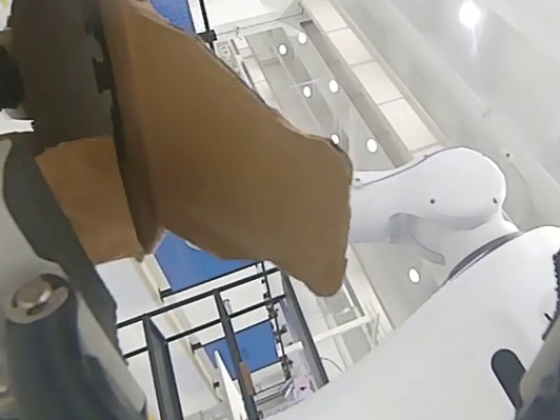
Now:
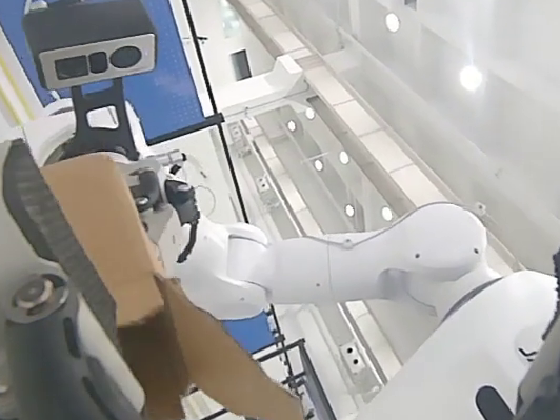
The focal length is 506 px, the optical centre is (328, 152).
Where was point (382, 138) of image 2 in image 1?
[374, 69]
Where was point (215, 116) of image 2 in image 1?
[207, 33]
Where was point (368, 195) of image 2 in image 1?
[355, 125]
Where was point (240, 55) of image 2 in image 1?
out of view
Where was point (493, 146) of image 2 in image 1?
[484, 88]
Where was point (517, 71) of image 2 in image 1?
[518, 12]
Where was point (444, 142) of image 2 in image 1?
[436, 79]
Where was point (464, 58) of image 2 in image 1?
out of view
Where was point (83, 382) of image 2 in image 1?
on the gripper
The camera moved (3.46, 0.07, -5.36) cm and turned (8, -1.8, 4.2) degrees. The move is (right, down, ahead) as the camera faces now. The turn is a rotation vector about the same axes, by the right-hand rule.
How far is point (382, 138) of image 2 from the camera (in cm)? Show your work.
In image 1: (374, 69)
Lens distortion: small
Corrected for the turn = (374, 69) rotated by (-8, 1.8, -4.2) degrees = (386, 136)
Parallax in x = 386 − 382 = 4 px, too small to triangulate
Depth ≈ 661.1 cm
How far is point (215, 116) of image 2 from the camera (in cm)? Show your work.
In image 1: (207, 33)
Lens distortion: small
Corrected for the turn = (207, 33) rotated by (-8, 1.8, -4.2) degrees = (220, 114)
Parallax in x = 220 − 215 = 5 px, too small to triangulate
Depth ≈ 352.1 cm
